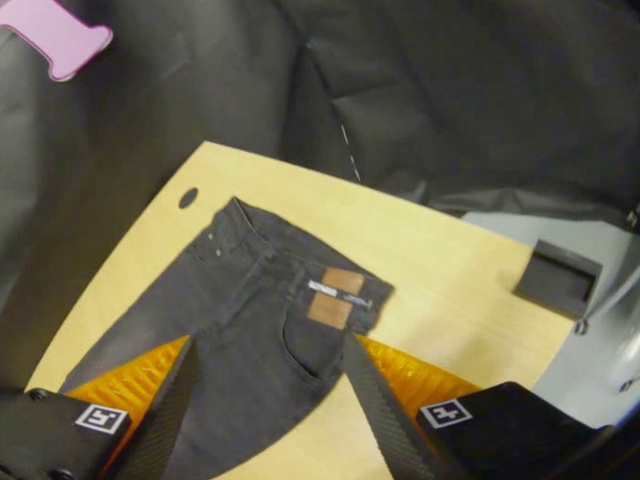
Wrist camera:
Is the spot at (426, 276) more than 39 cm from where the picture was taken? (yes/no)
no
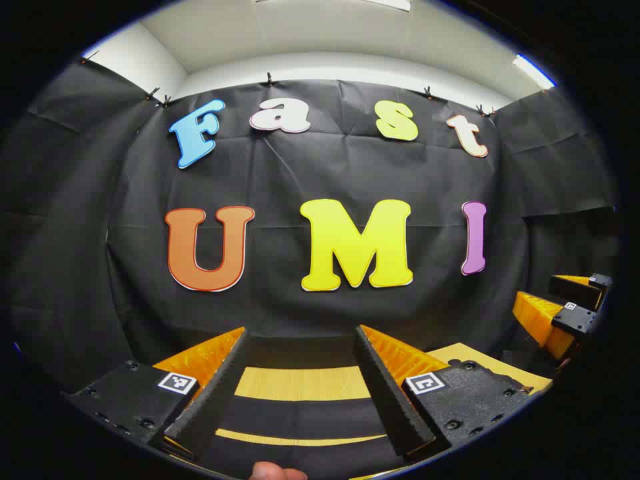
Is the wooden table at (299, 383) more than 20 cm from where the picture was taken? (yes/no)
yes
